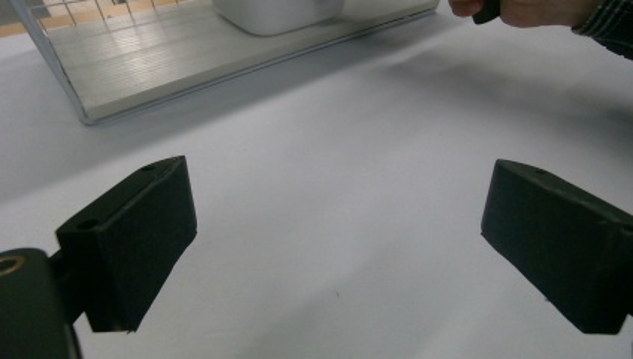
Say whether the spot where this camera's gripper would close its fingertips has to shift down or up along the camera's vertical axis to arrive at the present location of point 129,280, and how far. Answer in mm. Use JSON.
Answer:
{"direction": "down", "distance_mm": 19}

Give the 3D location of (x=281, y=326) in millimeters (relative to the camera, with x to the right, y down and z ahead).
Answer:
(-16, 65, 142)

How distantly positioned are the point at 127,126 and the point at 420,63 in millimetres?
258

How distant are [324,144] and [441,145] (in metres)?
0.082

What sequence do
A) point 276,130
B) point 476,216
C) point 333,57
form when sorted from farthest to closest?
point 333,57, point 276,130, point 476,216

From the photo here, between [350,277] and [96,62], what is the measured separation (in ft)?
0.874

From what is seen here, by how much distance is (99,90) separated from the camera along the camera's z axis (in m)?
0.237

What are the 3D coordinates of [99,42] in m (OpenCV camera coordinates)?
(-0.195, -0.123, 0.288)

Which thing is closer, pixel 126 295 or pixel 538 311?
pixel 126 295

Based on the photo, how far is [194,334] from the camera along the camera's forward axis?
0.455 feet

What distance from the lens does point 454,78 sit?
0.960ft

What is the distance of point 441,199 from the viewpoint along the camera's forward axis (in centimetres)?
19.5

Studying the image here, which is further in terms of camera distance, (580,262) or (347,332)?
(347,332)

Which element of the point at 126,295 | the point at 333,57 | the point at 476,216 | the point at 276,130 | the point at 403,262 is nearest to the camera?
the point at 126,295

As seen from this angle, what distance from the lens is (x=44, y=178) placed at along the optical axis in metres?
0.196

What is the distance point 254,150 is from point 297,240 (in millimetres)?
77

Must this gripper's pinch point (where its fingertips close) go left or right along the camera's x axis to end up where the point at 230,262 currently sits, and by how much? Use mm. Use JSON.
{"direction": "left", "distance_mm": 53}

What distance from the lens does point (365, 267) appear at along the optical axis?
16.3 centimetres

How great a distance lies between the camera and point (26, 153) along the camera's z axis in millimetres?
211

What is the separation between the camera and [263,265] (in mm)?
162

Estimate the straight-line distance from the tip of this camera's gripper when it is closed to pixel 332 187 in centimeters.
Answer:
8.8

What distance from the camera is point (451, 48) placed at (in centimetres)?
33.2

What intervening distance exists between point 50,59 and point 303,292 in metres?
0.209

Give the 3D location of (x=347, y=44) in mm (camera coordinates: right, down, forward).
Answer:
(31, -139, 332)

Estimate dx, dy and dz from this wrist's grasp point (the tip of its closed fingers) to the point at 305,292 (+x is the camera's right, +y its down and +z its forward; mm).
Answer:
(-15, 51, 41)

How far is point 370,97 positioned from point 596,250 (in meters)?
0.218
